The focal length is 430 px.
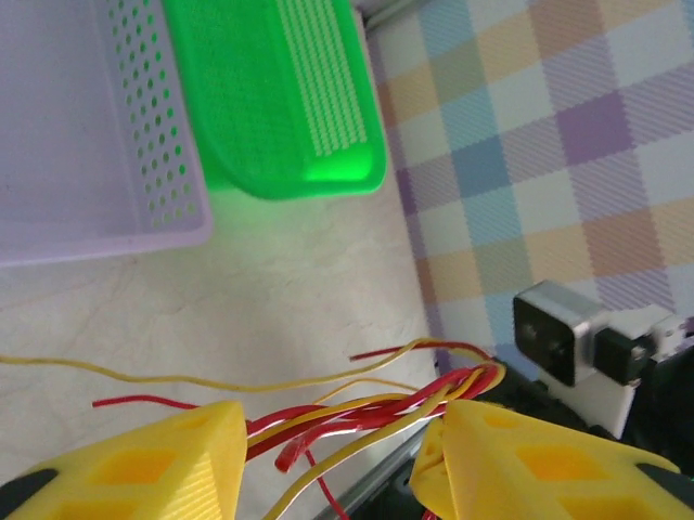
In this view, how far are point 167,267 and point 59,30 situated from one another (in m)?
0.200

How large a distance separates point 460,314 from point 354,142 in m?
0.408

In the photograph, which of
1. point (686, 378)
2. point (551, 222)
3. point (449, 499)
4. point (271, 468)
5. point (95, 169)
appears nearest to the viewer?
point (449, 499)

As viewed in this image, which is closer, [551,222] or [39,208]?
[39,208]

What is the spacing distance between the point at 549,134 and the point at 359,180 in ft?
1.283

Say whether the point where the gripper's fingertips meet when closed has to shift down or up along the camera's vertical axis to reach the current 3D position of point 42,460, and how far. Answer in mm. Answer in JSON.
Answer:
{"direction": "down", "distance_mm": 92}

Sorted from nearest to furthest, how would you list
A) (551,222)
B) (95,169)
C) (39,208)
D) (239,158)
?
(39,208)
(95,169)
(239,158)
(551,222)

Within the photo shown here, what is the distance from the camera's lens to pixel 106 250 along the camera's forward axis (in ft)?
0.801

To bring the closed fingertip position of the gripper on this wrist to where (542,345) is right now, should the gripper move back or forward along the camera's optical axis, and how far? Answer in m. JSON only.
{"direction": "forward", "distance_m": 0.131}

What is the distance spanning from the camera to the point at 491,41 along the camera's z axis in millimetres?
703

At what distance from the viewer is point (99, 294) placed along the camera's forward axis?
0.315m

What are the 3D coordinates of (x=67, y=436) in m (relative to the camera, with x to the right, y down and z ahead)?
(-0.182, 0.117, 0.281)

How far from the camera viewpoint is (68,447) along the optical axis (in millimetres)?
281

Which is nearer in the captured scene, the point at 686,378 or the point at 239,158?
the point at 686,378

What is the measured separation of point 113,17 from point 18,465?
13.11 inches

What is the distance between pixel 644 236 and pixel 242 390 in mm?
588

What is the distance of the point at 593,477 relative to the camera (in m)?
0.062

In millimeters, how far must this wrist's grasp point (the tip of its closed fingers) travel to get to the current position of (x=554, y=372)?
174

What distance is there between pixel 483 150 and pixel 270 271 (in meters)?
0.462

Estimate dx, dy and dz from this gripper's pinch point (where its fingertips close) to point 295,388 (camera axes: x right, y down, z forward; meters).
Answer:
(-0.049, 0.100, 0.360)

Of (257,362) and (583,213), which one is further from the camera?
(583,213)

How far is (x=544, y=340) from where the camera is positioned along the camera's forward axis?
22.1 cm

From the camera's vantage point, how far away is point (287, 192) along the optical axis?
358mm

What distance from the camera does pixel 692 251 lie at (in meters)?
0.575

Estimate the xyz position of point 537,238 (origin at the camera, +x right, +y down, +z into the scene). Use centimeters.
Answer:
(31.9, -3.7, 68.9)

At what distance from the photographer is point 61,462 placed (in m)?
0.066

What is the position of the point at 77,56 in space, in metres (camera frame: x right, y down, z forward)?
(-0.209, -0.163, 0.334)
